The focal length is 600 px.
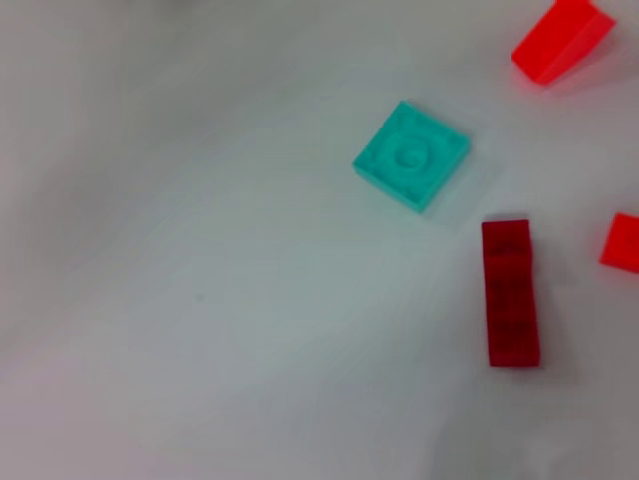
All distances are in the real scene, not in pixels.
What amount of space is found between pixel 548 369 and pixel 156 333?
14.8cm

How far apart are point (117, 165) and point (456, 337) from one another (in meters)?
0.167

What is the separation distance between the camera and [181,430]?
228 millimetres

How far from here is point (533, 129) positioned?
23.0 cm

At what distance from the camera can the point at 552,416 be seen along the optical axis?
7.83 inches

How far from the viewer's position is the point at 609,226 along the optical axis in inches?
8.36

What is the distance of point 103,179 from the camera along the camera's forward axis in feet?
0.896

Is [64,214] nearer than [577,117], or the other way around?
[577,117]

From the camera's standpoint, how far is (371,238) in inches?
9.17

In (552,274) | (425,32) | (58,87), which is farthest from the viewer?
(58,87)

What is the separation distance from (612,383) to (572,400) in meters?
0.014

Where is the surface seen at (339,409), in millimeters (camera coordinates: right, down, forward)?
(5, 60, 216)

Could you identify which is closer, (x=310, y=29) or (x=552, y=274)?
(x=552, y=274)

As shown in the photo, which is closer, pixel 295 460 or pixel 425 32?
pixel 295 460

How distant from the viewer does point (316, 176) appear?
247mm

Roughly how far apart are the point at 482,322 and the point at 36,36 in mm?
261

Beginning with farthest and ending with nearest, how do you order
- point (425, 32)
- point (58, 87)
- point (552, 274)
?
point (58, 87), point (425, 32), point (552, 274)

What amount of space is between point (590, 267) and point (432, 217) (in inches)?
2.25

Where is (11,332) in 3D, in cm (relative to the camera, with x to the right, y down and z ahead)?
(-13.4, 3.9, 26.1)

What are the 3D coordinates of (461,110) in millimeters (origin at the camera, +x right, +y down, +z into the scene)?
(53, -52, 239)

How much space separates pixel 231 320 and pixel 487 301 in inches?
3.85

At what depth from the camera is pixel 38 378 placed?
25.0cm

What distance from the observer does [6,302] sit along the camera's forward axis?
0.266m
